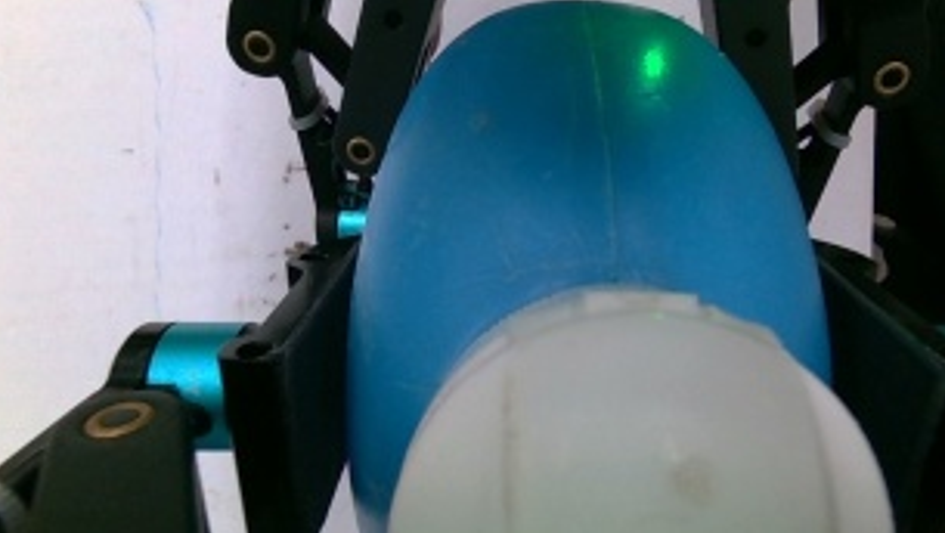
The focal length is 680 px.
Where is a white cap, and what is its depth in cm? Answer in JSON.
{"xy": [639, 494], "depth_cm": 5.3}
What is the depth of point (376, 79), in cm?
13.6
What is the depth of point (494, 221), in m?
0.08
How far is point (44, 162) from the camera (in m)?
0.28
